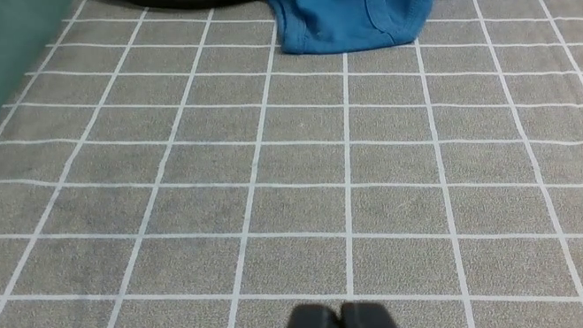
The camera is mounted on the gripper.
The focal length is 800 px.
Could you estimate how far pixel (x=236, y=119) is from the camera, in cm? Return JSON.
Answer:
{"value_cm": 46.1}
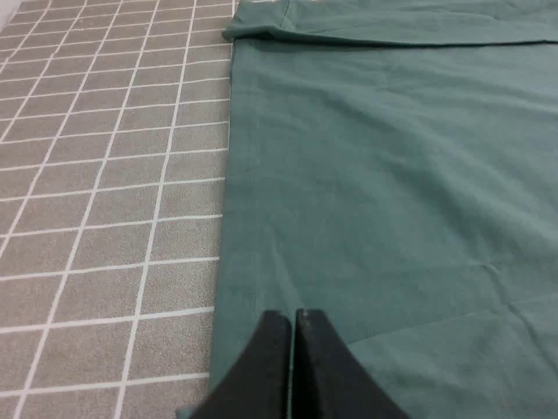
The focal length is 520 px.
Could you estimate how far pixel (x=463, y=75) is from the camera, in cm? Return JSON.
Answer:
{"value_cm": 43.9}
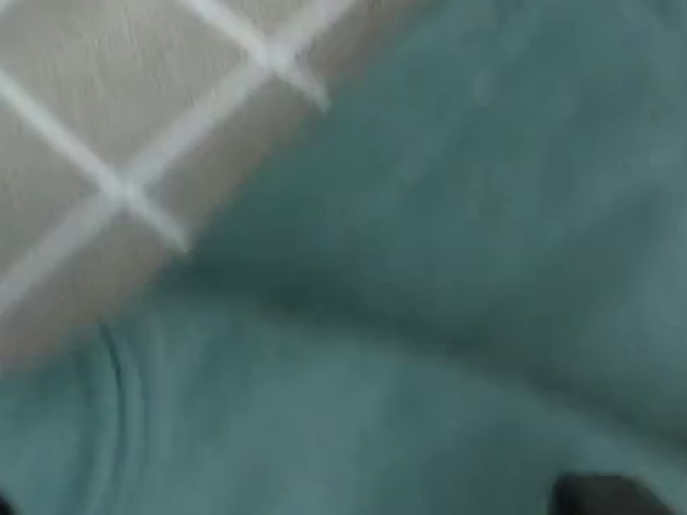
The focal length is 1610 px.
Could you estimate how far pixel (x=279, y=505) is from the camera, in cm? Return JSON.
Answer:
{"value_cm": 26.1}
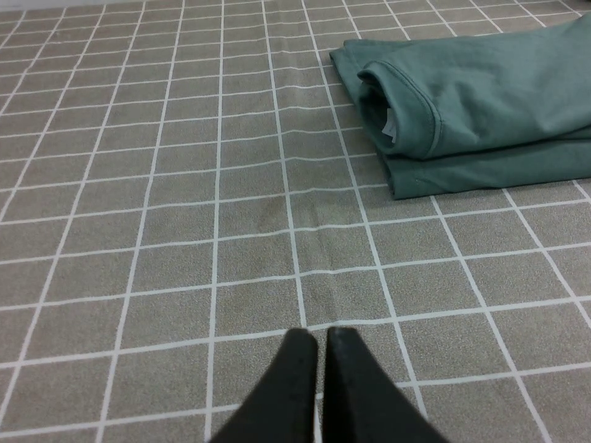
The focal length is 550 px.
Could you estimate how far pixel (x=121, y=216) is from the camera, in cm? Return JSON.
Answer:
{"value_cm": 36.4}
